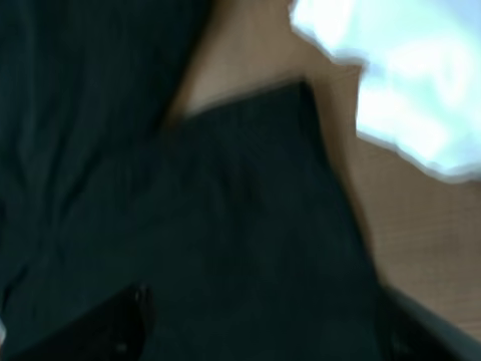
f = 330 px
Looking down the gripper's axis, the fingertips are behind the cloth @ x=473, y=85 by 10 cm.
Before approaching the cloth @ x=473, y=85, the arm must first move 11 cm right and 5 cm up.
